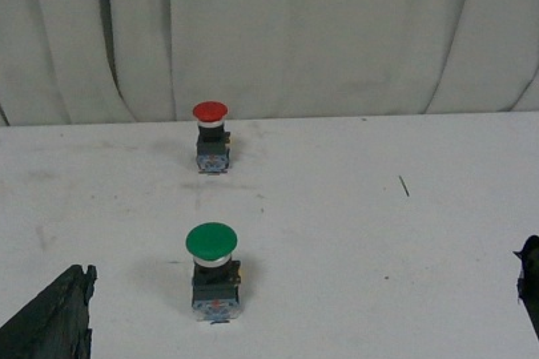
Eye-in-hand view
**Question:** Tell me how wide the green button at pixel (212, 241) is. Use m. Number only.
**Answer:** 0.036

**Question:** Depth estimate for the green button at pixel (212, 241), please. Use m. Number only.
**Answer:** 0.390

